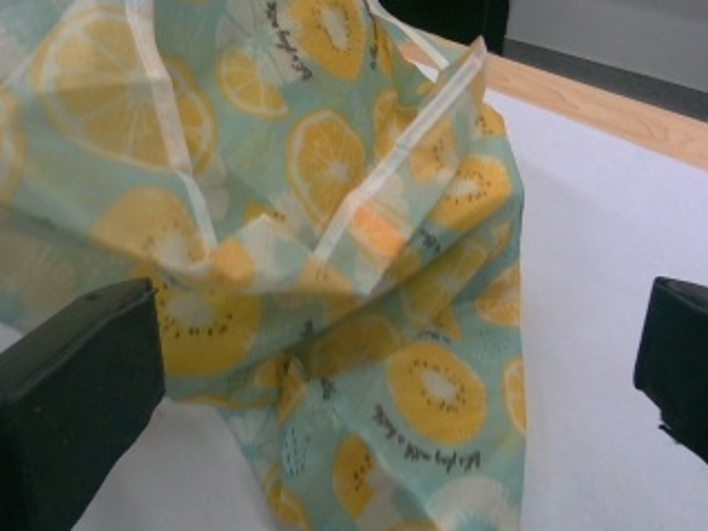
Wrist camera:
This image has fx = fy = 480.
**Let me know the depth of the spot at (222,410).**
25.4 centimetres

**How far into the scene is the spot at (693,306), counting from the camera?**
7.9 centimetres

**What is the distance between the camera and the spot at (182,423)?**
25.2 centimetres

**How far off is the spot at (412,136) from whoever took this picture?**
19.7 centimetres

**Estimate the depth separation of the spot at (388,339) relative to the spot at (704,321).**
13.7 centimetres

